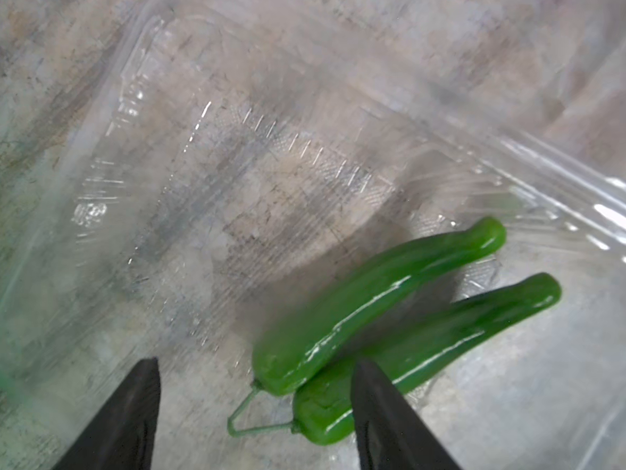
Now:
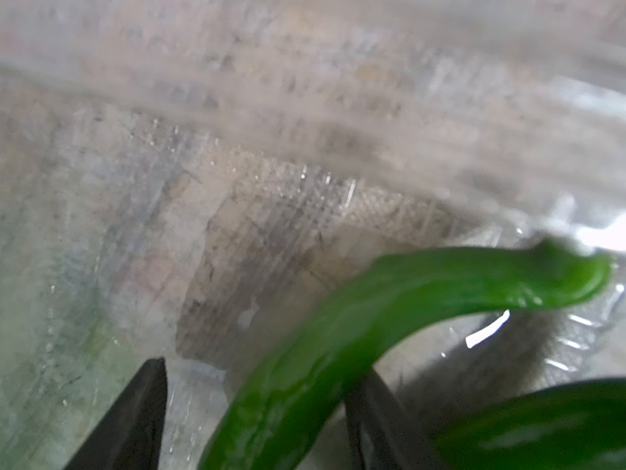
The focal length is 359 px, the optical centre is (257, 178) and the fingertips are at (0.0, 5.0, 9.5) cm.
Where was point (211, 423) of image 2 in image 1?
[244, 326]
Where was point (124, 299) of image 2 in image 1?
[202, 225]
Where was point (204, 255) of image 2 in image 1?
[266, 206]
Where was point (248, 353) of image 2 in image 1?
[278, 277]
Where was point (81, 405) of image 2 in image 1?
[139, 302]
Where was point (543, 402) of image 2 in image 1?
[454, 306]
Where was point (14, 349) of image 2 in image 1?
[102, 249]
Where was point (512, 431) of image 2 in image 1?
[437, 328]
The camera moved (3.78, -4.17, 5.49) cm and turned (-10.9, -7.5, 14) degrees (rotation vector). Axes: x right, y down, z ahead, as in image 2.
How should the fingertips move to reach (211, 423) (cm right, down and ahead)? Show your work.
Same point in image 1: (244, 326)
Lens distortion: small
Corrected for the turn = (244, 326) rotated by (10.9, 7.5, -14) degrees = (317, 246)
Parallax in y = 246 - 423 = -177 px
Pixels from centre = 246 - 178 = 68 px
Depth = (focal length * move down - pixels from centre * move ahead) / parallax = (359 * (-4.17) - 68 * 5.49) / (-177) = (-1497.03 - 373.32) / (-177) = -1870.35 / (-177) = 10.6 cm
Right of the camera: about -1.3 cm
Down from the camera: about 6.8 cm
From the fingertips = (right, down, depth) - fingertips = (-1.3, 6.8, 10.6) - (0.0, 5.0, 9.5) = (-1.3, 1.8, 1.1) cm
Between the fingers? no
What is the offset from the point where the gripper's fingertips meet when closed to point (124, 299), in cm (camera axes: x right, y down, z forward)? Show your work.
Same point in image 1: (202, 225)
Lens distortion: small
Corrected for the turn = (202, 225) rotated by (10.9, 7.5, -14) degrees = (254, 163)
Parallax in y = 163 - 299 = -136 px
Pixels from centre = 163 - 178 = -15 px
Depth = (focal length * move down - pixels from centre * move ahead) / parallax = (359 * (-4.17) - (-15) * 5.49) / (-136) = (-1497.03 - (-82.35)) / (-136) = -1414.68 / (-136) = 10.4 cm
Right of the camera: about -3.9 cm
Down from the camera: about 3.3 cm
From the fingertips = (right, down, depth) - fingertips = (-3.9, 3.3, 10.4) - (0.0, 5.0, 9.5) = (-3.9, -1.7, 0.9) cm
Between the fingers? no
